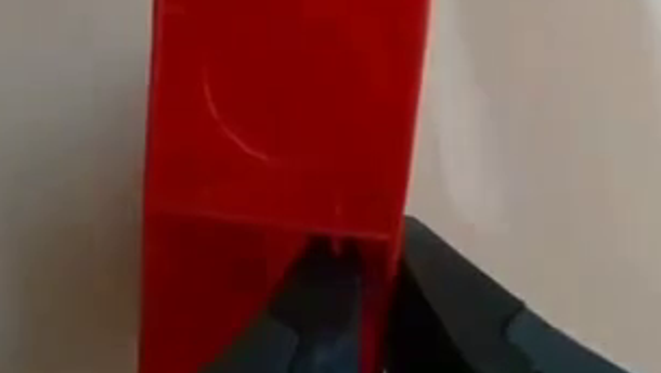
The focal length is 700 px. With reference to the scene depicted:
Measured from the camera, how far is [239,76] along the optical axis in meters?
0.083

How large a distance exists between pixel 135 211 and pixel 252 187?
43mm

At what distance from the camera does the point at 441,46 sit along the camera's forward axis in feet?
0.462

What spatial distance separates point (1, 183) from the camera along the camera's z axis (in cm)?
11.5

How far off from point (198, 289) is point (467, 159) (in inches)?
2.76

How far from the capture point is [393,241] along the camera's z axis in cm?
8.8

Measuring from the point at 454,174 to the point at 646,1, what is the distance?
0.062m

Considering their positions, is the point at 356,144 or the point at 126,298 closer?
the point at 356,144

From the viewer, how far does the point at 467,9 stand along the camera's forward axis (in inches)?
5.64

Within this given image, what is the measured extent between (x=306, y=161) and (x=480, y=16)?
0.075 metres

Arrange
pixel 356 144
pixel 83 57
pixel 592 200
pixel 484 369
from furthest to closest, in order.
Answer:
1. pixel 592 200
2. pixel 83 57
3. pixel 356 144
4. pixel 484 369

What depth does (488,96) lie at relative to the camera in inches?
5.65

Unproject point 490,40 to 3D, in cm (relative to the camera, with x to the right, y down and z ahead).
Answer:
(3.3, -3.0, 14.4)

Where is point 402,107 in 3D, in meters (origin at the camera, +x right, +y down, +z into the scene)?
(0.008, -0.010, 0.085)

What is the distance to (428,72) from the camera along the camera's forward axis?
14.0 centimetres

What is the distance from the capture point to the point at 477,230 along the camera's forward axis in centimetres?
14.1

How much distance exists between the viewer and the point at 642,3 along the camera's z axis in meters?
0.156

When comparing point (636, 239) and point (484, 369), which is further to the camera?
point (636, 239)

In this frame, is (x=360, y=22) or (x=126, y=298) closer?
(x=360, y=22)

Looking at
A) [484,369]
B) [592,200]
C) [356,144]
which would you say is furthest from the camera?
[592,200]

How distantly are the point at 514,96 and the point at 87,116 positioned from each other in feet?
0.276

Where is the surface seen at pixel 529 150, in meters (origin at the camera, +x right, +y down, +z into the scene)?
(0.040, -0.007, 0.146)
